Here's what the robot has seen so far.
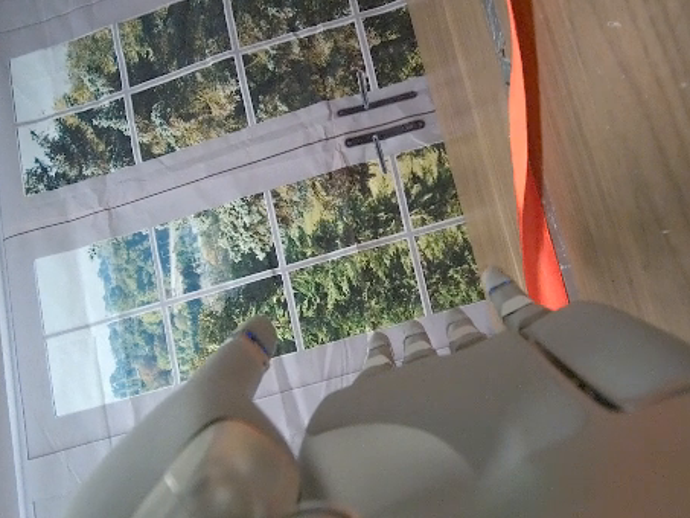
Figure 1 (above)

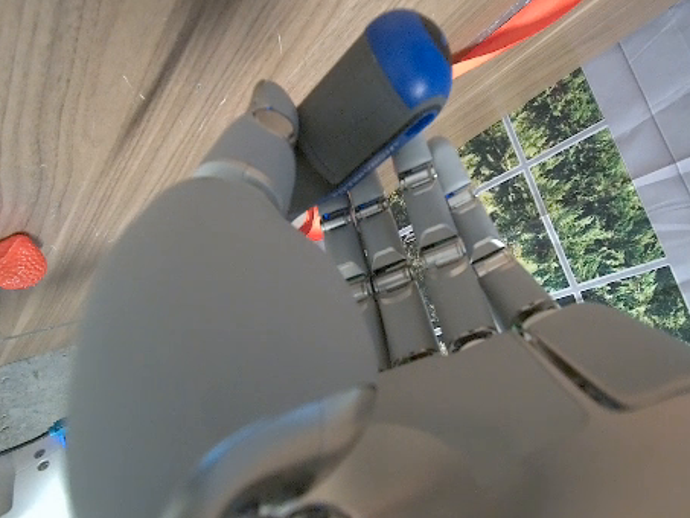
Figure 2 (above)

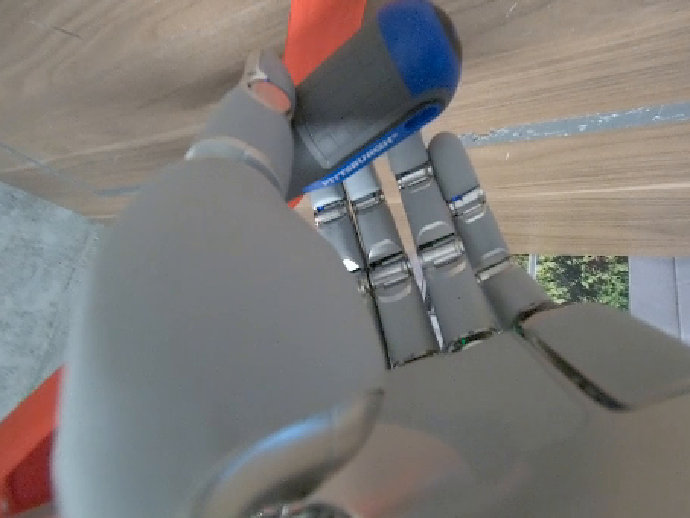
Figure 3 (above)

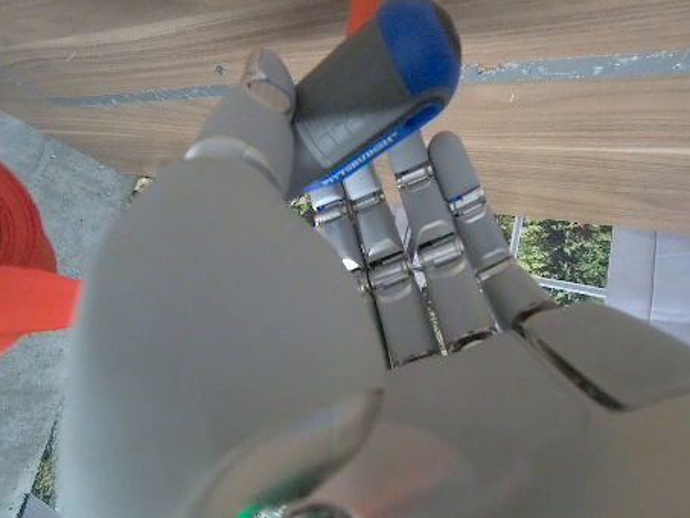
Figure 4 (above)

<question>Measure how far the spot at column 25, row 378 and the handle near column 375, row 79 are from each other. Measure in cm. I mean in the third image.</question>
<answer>around 98.5 centimeters</answer>
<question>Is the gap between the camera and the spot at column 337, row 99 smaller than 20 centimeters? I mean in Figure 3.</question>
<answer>yep</answer>
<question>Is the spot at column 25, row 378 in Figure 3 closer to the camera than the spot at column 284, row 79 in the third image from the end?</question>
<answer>nope</answer>
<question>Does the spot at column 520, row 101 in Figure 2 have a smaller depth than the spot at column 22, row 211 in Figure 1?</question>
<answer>yep</answer>
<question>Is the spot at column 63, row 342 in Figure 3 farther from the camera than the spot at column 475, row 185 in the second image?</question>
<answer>yep</answer>
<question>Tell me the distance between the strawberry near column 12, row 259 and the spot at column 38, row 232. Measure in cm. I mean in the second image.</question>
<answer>around 3.0 centimeters</answer>
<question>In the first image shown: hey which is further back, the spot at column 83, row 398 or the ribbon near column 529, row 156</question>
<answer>the spot at column 83, row 398</answer>
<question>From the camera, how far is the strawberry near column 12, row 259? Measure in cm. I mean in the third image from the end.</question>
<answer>around 32.5 centimeters</answer>
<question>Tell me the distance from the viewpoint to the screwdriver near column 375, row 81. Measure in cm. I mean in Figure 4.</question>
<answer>around 10.2 centimeters</answer>
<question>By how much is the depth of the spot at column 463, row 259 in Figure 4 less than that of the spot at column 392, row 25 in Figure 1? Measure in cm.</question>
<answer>42.8 centimeters</answer>
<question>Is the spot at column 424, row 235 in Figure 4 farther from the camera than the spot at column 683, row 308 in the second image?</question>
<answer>nope</answer>
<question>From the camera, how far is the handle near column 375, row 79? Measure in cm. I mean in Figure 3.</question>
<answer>around 10.3 centimeters</answer>
